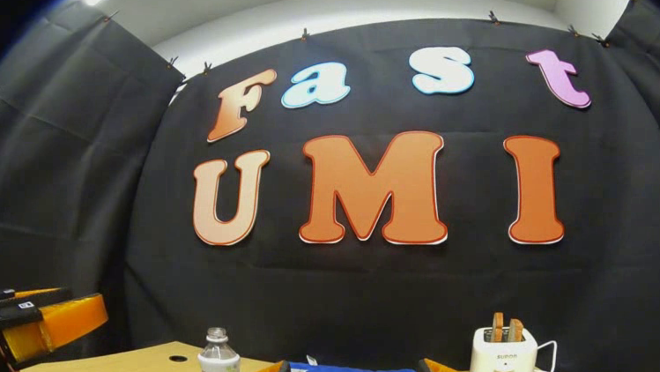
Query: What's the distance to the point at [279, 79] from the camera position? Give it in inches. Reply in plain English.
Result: The point at [279, 79] sits 37.4 in from the camera.
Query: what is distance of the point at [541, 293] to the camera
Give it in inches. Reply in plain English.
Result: The point at [541, 293] is at a depth of 17.2 in.
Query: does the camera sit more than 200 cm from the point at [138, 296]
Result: no
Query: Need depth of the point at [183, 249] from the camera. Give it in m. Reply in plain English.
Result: The point at [183, 249] appears at a camera distance of 0.761 m.
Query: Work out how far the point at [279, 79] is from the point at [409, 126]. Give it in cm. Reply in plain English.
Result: Measured point to point, the point at [279, 79] and the point at [409, 126] are 53.7 cm apart.
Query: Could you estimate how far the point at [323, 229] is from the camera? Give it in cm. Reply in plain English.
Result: Relative to the camera, the point at [323, 229] sits at a depth of 64.7 cm.
